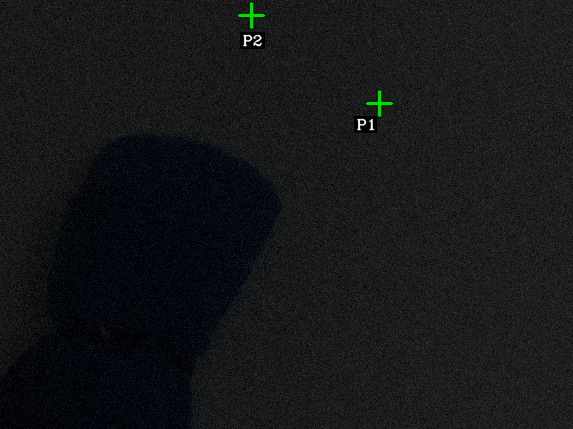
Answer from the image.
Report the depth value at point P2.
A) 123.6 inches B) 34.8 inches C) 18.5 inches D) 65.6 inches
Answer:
C) 18.5 inches
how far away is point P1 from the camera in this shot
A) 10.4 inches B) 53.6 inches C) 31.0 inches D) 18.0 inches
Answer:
D) 18.0 inches
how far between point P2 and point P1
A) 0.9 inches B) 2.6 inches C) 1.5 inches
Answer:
B) 2.6 inches
